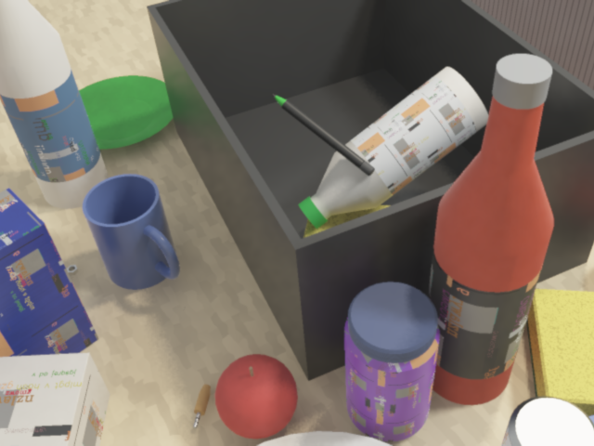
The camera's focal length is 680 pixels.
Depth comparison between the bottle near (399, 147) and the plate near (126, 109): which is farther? plate
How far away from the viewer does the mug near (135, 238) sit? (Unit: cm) 63.1
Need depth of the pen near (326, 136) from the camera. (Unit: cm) 62.2
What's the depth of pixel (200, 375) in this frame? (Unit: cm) 60.5
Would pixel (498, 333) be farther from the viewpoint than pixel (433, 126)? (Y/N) N
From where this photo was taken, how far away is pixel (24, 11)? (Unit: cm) 63.1
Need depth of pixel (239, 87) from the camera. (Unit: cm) 84.6
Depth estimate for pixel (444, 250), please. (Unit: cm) 46.6
